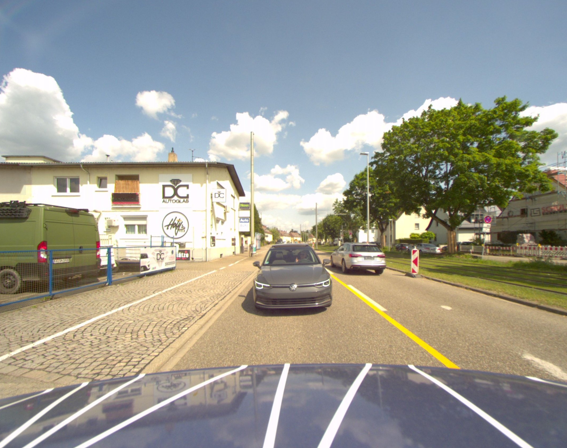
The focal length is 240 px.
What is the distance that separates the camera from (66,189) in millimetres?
18719

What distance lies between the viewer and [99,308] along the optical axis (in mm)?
5764

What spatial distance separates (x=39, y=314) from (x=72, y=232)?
3159mm

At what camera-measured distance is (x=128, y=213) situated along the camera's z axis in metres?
18.2

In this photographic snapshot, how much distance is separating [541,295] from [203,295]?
10.4 metres

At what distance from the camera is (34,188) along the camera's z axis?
1849 cm

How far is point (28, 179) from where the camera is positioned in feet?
61.1

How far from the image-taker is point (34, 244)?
666cm

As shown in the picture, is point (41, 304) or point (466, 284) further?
point (466, 284)

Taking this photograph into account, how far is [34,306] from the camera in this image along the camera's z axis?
5943 millimetres

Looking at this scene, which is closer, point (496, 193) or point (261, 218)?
point (496, 193)

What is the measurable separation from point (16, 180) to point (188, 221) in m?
13.3

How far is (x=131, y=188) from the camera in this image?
18138mm

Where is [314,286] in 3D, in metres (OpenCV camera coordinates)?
(0.63, 1.30, 4.86)

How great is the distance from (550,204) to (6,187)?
50.0 meters

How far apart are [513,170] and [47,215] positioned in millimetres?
26794

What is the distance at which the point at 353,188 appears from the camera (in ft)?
132

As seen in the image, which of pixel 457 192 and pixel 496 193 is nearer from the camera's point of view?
pixel 457 192

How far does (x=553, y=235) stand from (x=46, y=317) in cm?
3925

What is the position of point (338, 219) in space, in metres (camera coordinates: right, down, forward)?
(15.95, -1.07, 70.07)

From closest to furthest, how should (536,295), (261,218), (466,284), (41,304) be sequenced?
(41,304), (536,295), (466,284), (261,218)

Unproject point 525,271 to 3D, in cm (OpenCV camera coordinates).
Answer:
(1290, 257, 1247)

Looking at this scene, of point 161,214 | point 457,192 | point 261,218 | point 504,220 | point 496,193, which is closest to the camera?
point 161,214
